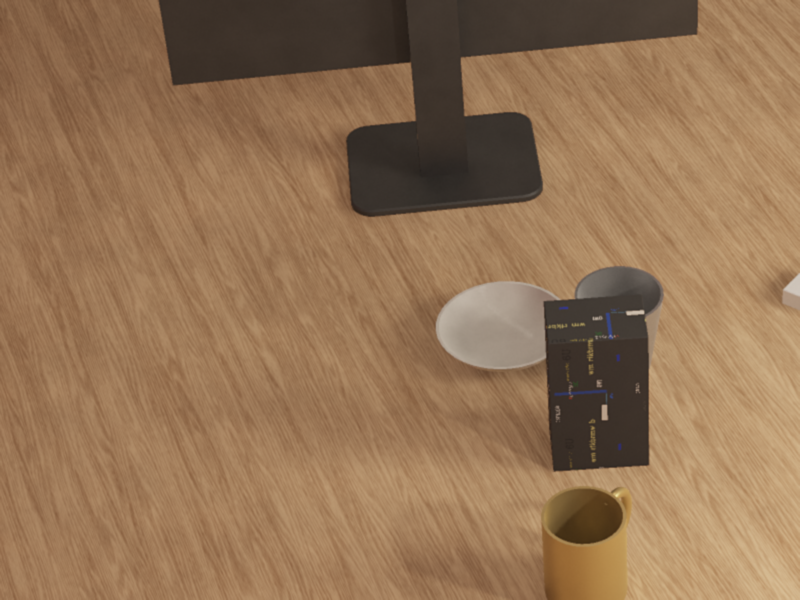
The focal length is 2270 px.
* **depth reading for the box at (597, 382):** 7 ft
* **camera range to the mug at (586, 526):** 7 ft
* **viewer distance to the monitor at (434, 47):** 8 ft
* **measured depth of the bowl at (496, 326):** 8 ft
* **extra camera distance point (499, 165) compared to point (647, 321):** 1 ft
